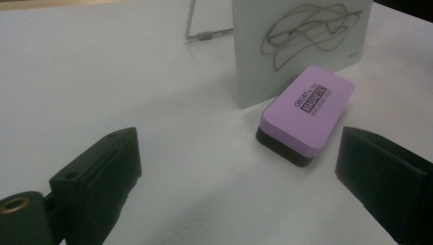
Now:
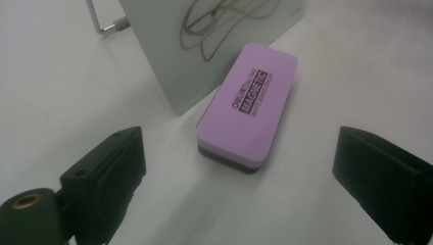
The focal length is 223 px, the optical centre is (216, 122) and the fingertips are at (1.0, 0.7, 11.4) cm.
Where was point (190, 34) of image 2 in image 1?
[269, 43]
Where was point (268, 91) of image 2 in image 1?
[326, 101]
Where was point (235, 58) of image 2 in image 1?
[298, 75]
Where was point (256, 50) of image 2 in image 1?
[318, 71]
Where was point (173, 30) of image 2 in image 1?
[259, 35]
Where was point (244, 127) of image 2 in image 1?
[304, 120]
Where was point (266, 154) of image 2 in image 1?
[322, 144]
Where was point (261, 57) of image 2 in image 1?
[322, 77]
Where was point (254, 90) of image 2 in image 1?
[314, 98]
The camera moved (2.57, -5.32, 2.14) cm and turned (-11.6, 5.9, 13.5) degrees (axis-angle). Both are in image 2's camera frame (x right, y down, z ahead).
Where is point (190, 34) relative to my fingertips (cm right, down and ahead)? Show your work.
Match in image 1: (269, 43)
Lens distortion: small
Corrected for the turn = (269, 43) rotated by (11.6, -5.9, -13.5) degrees = (223, -19)
Shift in y = -19 - 34 = -53 px
Pixels from centre = -19 - 122 = -141 px
Depth = (focal length · move down - pixels from centre · move ahead) / shift = (223 · (-5.32) - (-141) · 2.14) / (-53) = (-1186.36 - (-301.74)) / (-53) = -884.62 / (-53) = 16.7 cm
Right of the camera = (x - centre x) · depth / focal length = (190 - 216) · 16.7 / 223 = -1.9 cm
Down from the camera = (y - centre y) · depth / focal length = (34 - 122) · 16.7 / 223 = -6.6 cm
From the fingertips = (right, down, depth) - fingertips = (-1.9, -6.6, 16.7) - (1.0, 0.7, 11.4) = (-2.9, -7.3, 5.3) cm
Between the fingers? no
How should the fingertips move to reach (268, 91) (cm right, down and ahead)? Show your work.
Match in image 1: (326, 101)
Lens distortion: small
Corrected for the turn = (326, 101) rotated by (11.6, -5.9, -13.5) degrees = (290, 33)
Shift in y = 33 - 91 = -58 px
Pixels from centre = 33 - 122 = -89 px
Depth = (focal length · move down - pixels from centre · move ahead) / shift = (223 · (-5.32) - (-89) · 2.14) / (-58) = (-1186.36 - (-190.46)) / (-58) = -995.9 / (-58) = 17.2 cm
Right of the camera = (x - centre x) · depth / focal length = (268 - 216) · 17.2 / 223 = 4.0 cm
Down from the camera = (y - centre y) · depth / focal length = (91 - 122) · 17.2 / 223 = -2.4 cm
From the fingertips = (right, down, depth) - fingertips = (4.0, -2.4, 17.2) - (1.0, 0.7, 11.4) = (3.0, -3.1, 5.8) cm
Between the fingers? no
